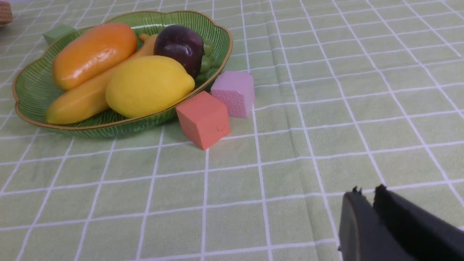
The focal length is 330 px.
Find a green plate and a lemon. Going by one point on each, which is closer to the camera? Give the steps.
Green plate: pixel (36, 91), depth ≈ 37.4 cm
Lemon: pixel (150, 83), depth ≈ 30.2 cm
Depths: 30.2 < 37.4
Closer to the camera: lemon
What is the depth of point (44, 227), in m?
0.271
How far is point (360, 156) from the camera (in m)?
0.286
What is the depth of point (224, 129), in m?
0.318
